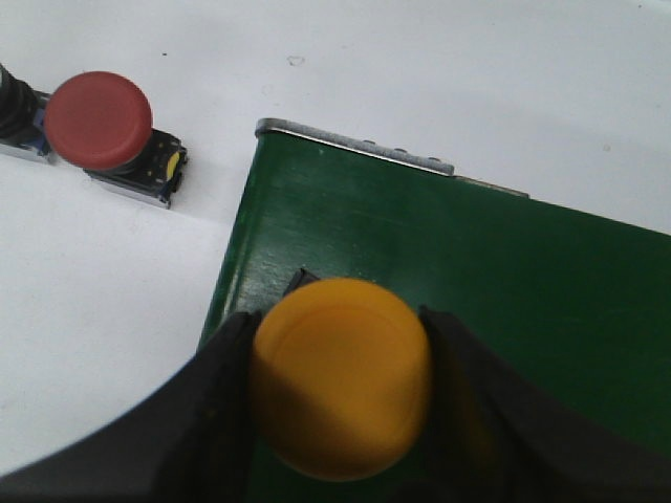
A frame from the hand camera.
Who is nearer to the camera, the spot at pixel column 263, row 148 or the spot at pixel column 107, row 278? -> The spot at pixel column 263, row 148
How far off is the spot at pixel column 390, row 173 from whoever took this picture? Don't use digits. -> Twenty-one centimetres
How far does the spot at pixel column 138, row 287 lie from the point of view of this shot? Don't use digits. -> Twenty-six centimetres
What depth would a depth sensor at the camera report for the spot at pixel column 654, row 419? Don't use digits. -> Twenty centimetres
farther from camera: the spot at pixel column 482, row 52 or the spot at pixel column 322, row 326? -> The spot at pixel column 482, row 52
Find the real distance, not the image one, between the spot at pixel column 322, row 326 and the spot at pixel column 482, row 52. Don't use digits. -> Twenty-four centimetres
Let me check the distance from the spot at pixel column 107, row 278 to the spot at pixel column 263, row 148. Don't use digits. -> Eleven centimetres
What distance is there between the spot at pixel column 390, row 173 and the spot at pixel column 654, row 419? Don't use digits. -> Fourteen centimetres
